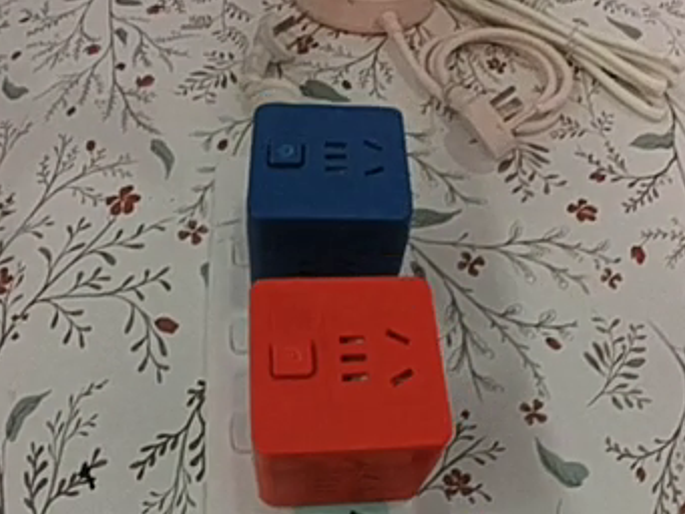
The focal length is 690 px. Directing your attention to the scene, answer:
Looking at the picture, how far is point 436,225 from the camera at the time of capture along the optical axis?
35.3 centimetres

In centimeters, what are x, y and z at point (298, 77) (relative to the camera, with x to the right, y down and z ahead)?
(-2.8, -11.2, 41.8)

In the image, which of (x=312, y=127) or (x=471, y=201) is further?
(x=471, y=201)

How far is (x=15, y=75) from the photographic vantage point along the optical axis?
0.416m

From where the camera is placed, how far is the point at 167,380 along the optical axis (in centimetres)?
29.5

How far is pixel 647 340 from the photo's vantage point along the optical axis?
31.7cm

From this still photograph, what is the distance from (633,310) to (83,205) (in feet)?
0.964

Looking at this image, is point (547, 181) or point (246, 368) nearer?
point (246, 368)

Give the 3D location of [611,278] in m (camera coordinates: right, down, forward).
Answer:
(0.140, 0.009, 0.339)

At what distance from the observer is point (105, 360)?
29.9 cm

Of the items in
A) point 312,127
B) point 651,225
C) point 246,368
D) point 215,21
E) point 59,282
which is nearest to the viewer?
point 312,127

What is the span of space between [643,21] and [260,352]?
450 mm

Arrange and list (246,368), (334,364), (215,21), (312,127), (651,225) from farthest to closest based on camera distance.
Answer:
(215,21), (651,225), (246,368), (312,127), (334,364)

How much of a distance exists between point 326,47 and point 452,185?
139mm

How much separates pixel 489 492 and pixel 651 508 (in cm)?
7.6

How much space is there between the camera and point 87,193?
0.356 metres

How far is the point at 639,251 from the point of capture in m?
0.351

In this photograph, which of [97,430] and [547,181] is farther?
[547,181]

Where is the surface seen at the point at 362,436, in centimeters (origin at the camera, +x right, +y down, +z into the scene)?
(0.5, 5.1, 19.0)

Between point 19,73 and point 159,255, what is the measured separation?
195mm

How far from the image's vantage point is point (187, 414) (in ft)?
0.935

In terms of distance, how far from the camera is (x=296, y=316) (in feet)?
0.695

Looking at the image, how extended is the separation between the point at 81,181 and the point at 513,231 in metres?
0.236
